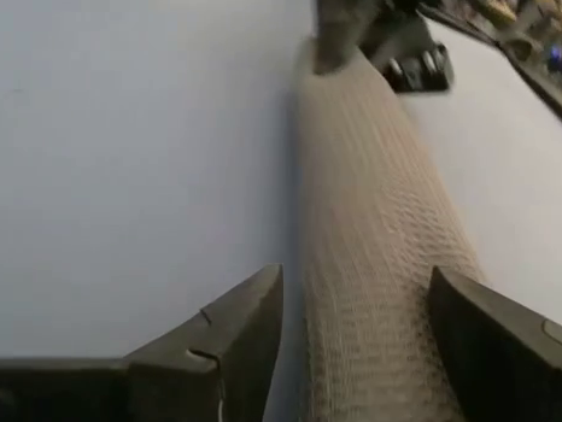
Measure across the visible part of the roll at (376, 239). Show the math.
Actual size: about 5.5 cm
Edges: (302, 242), (466, 237)
Size in pixels = sqrt((466 - 302)^2 + (242 - 237)^2) = 164 px
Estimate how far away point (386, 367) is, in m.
0.10
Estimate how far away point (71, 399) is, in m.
0.04
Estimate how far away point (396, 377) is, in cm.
9.3
